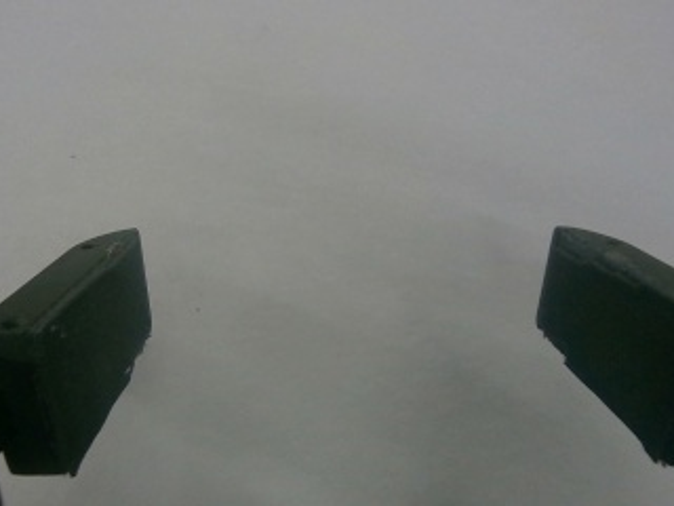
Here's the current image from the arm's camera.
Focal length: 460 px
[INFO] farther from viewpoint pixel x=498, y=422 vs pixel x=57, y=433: Pixel x=498, y=422
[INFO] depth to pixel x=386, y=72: 16.4 cm
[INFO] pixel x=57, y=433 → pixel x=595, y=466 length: 11.7 cm
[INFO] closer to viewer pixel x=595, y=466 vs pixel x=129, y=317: Pixel x=129, y=317
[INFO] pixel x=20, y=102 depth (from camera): 14.8 cm
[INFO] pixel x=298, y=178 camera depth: 14.2 cm
